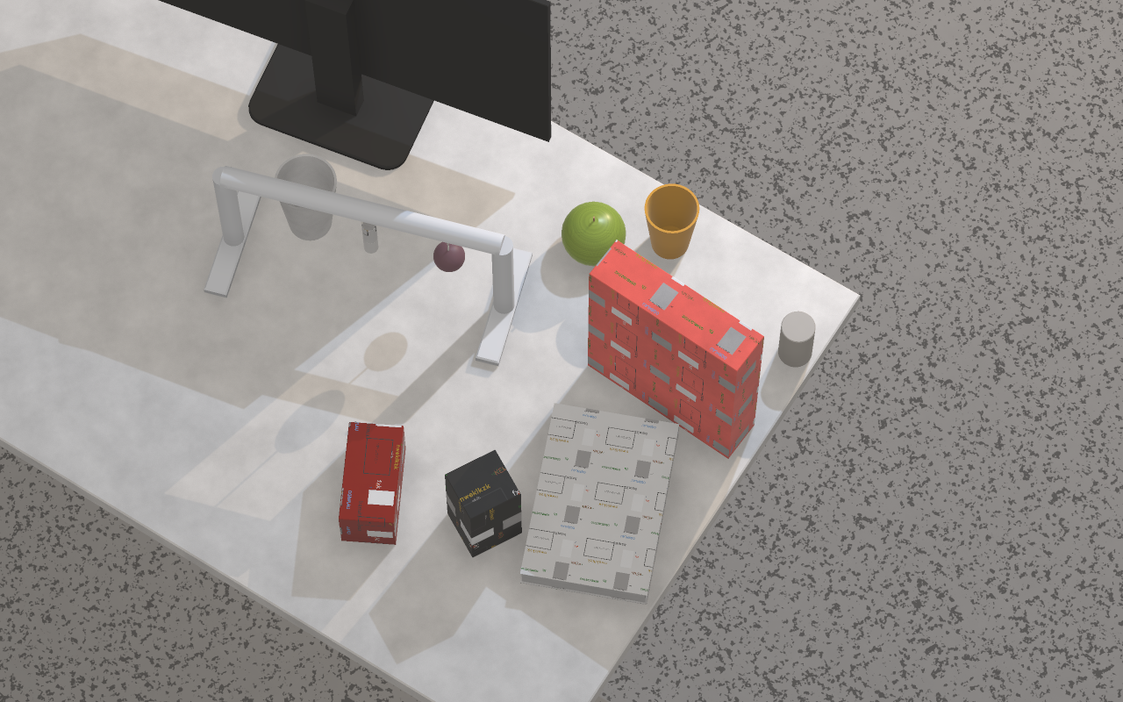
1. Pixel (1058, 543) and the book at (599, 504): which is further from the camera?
pixel (1058, 543)
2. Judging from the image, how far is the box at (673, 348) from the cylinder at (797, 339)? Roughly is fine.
0.2 m
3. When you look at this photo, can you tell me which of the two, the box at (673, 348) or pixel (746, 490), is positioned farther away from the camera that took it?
pixel (746, 490)
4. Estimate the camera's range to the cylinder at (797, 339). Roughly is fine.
4.9 m
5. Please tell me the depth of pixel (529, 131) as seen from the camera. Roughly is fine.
5.0 m
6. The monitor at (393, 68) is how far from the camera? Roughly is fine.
5.0 m
